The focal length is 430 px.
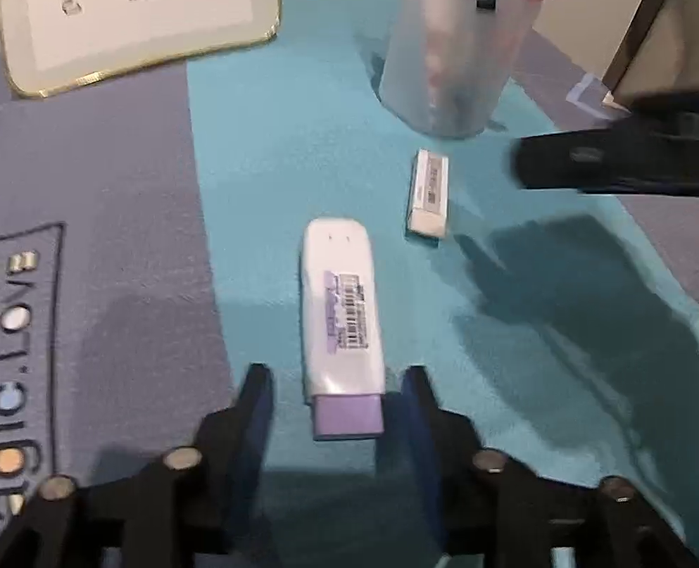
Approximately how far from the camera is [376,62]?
28.1 cm

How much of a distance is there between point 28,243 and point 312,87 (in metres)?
0.184

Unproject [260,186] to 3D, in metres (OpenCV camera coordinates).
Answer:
(-0.040, -0.044, 0.187)

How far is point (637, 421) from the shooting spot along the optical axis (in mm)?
148

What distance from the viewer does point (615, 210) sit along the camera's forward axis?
0.236 m

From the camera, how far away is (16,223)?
148 millimetres

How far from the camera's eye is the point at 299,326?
0.150 meters

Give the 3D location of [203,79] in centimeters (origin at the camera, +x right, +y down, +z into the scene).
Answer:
(-8.9, -12.4, 23.1)

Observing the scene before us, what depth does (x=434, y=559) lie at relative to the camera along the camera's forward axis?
109mm

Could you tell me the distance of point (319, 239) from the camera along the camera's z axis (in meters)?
0.152

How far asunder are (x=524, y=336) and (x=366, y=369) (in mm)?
73

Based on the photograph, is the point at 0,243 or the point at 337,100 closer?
the point at 0,243

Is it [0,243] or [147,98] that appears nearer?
[0,243]

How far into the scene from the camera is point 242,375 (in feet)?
0.442

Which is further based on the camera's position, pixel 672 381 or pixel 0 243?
pixel 672 381

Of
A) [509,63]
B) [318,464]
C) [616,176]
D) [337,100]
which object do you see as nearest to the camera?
[616,176]

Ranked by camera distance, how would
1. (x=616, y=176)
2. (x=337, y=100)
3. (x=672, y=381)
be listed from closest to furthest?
(x=616, y=176), (x=672, y=381), (x=337, y=100)

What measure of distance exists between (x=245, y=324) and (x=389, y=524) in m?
0.081

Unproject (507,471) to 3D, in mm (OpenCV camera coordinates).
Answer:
(31, 37, 76)

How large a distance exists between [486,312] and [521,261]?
0.040 metres

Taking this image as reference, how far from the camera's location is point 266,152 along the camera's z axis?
0.659 feet

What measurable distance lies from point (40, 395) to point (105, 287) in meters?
0.048

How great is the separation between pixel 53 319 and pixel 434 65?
0.212 m
